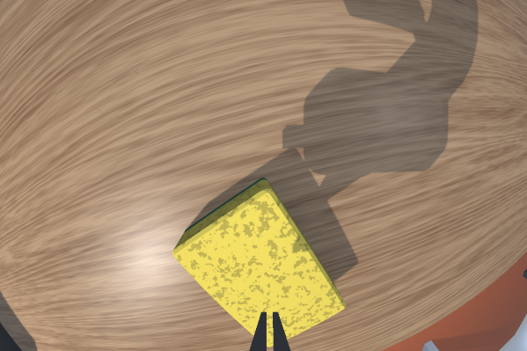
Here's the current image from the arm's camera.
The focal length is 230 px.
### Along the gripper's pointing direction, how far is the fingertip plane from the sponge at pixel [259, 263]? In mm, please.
about 30 millimeters

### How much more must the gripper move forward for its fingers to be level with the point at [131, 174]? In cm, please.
about 5.6 centimeters

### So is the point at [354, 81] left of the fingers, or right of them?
right

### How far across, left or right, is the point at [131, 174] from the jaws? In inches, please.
3.6 inches to the left

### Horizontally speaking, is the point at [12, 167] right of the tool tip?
no

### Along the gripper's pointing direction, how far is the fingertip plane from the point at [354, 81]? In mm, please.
about 70 millimeters

